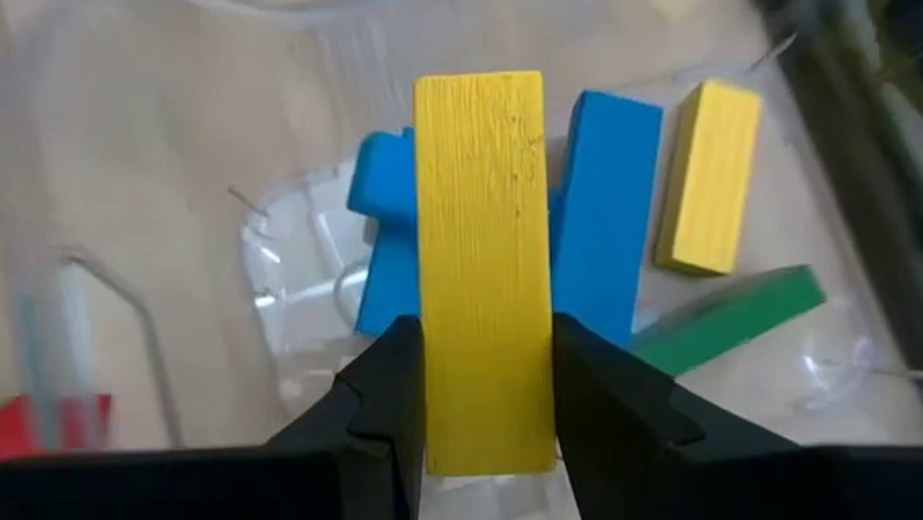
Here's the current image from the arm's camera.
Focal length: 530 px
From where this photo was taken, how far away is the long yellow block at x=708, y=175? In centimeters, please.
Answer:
19.6 cm
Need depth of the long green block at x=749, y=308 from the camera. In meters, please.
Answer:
0.182 m
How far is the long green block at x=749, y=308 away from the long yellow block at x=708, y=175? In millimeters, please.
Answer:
51 mm
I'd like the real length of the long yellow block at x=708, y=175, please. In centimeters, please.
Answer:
7.5 cm
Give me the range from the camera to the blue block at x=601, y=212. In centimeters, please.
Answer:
17.9 cm
